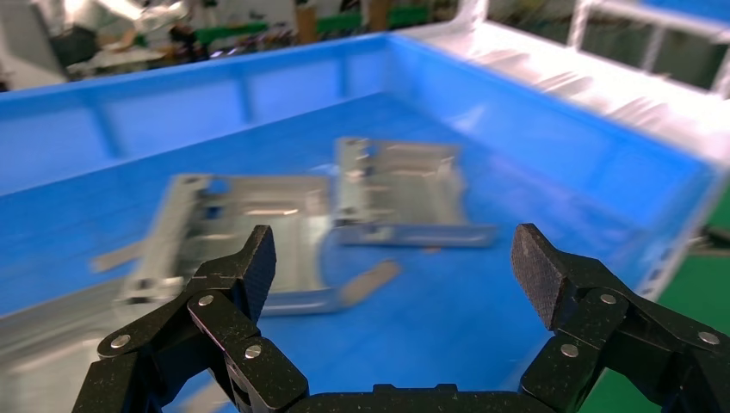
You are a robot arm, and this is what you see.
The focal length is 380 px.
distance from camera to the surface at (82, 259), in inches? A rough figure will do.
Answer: 11 in
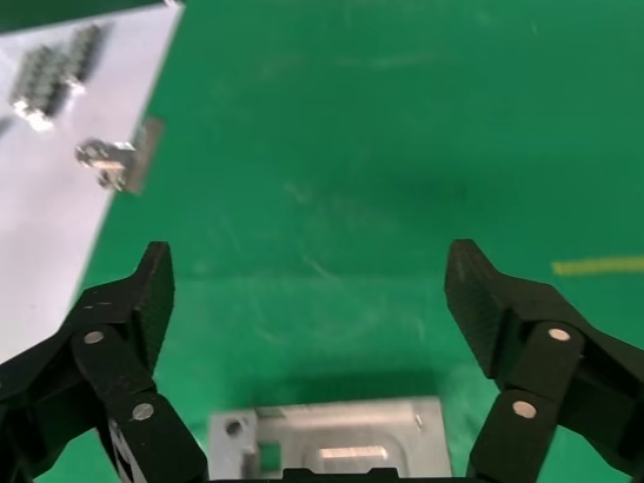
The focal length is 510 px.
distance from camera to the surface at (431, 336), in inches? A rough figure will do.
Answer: 11 in
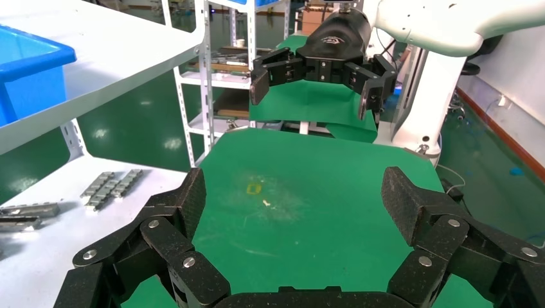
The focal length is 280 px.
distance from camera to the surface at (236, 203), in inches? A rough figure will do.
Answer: 24 in
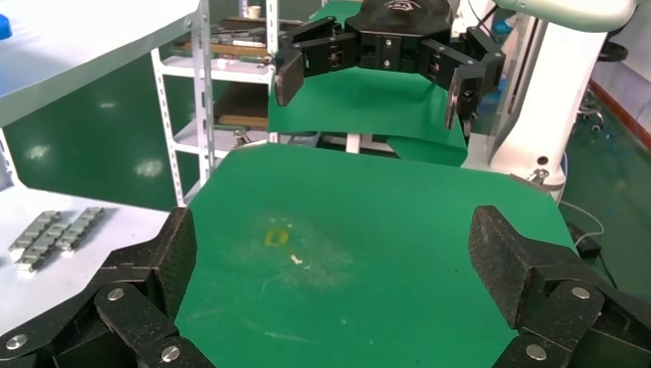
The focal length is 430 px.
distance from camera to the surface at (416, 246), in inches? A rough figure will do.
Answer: 26 in
